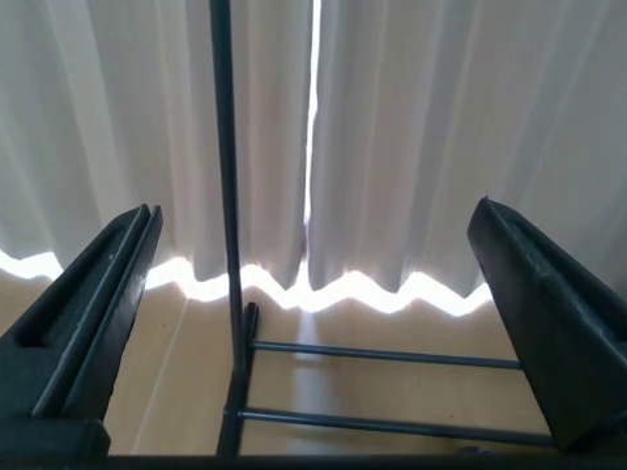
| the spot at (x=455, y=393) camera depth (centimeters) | 77.0 |
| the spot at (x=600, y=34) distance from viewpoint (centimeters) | 67.3 |
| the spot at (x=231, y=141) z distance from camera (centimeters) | 51.1 |
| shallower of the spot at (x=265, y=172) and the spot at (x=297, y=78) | spot at (x=297, y=78) |
